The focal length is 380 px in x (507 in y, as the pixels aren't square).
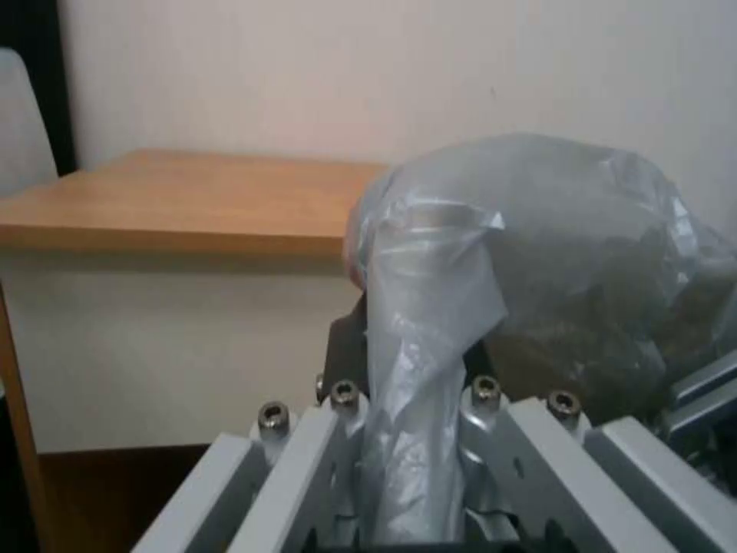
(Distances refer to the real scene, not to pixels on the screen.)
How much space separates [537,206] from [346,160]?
0.54m

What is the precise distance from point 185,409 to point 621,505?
1.183ft

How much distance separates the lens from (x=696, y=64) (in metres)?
0.71

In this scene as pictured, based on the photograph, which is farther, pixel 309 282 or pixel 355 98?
pixel 355 98

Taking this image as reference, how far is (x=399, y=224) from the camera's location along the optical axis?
0.408 ft

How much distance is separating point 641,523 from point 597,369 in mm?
103

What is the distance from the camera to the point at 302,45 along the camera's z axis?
579mm

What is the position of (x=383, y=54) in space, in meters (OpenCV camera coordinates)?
(0.023, -0.274, 0.604)

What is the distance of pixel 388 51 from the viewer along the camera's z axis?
604mm

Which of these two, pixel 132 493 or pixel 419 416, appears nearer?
pixel 419 416

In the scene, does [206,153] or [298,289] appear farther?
[206,153]

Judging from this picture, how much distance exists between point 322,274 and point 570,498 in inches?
10.98

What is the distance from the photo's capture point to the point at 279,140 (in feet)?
2.00

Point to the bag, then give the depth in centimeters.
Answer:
(414, 415), 9.8 centimeters

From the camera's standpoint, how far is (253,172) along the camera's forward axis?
489 millimetres

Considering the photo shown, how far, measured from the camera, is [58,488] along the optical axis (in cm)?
36.1

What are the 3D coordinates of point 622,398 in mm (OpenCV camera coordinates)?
(106, 37, 157)

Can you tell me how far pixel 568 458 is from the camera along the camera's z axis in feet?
0.25
